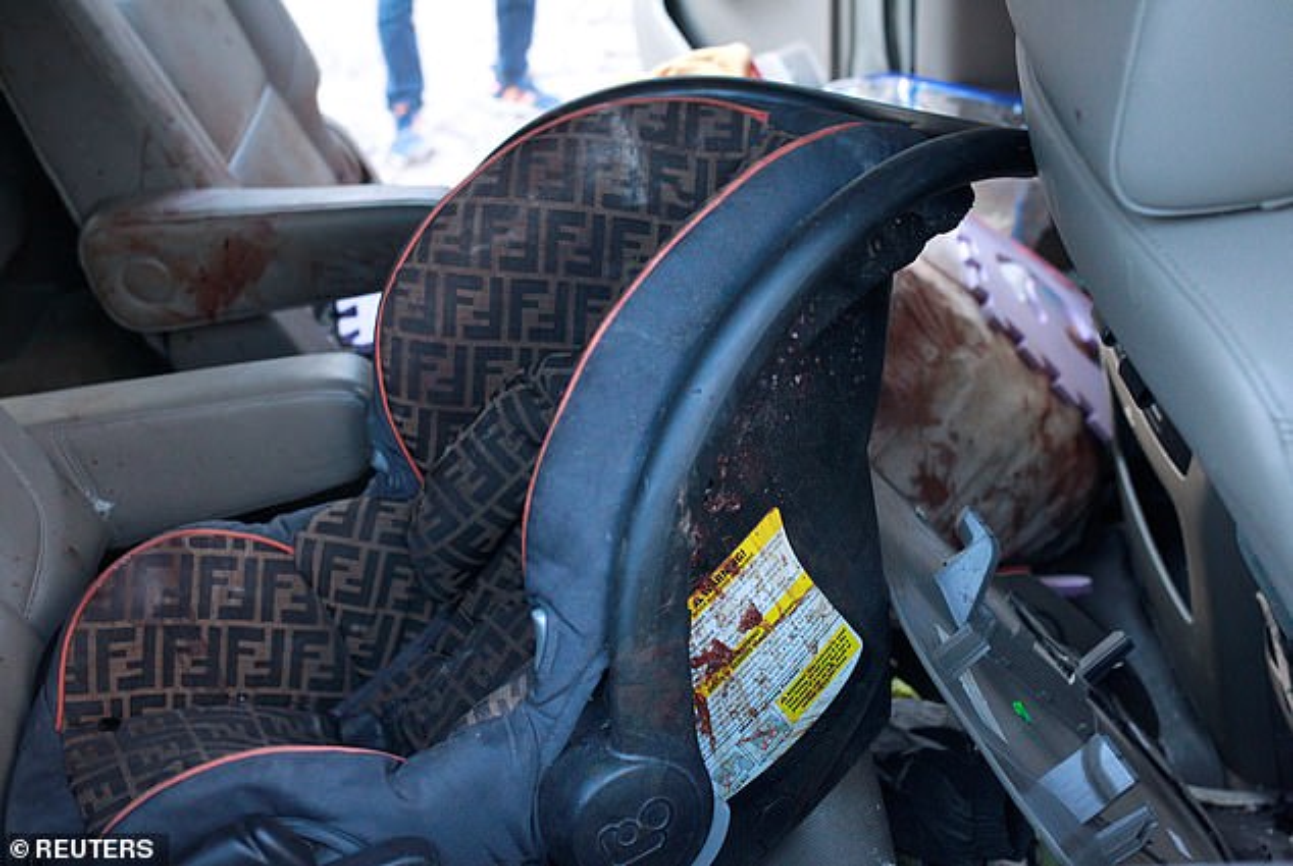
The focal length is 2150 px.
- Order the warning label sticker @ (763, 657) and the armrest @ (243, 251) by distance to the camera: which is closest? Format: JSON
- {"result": "warning label sticker"}
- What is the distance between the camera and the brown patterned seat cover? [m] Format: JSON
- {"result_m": 1.49}
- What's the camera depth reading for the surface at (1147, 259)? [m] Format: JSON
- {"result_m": 1.21}
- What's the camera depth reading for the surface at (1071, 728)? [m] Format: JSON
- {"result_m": 1.42}
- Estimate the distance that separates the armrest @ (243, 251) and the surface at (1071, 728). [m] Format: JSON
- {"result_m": 0.81}
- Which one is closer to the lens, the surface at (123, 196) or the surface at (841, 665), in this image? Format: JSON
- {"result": "surface at (841, 665)"}
